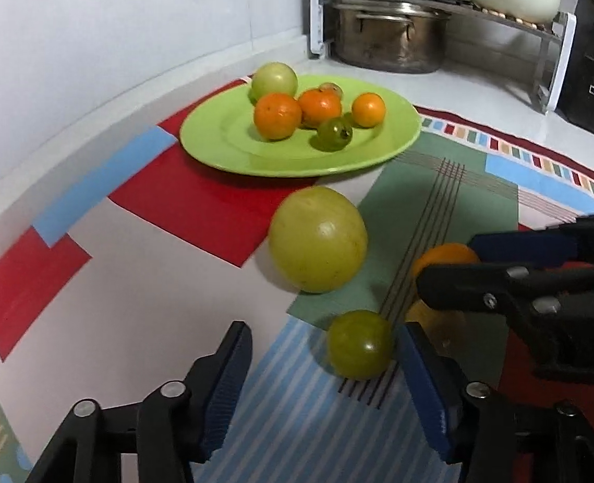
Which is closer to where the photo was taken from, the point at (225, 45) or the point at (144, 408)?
The nearer one is the point at (144, 408).
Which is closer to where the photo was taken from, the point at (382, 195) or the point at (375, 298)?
The nearer one is the point at (375, 298).
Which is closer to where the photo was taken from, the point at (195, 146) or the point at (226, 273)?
The nearer one is the point at (226, 273).
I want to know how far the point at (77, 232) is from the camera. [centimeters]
The camera is 21.0 centimetres from the point at (77, 232).
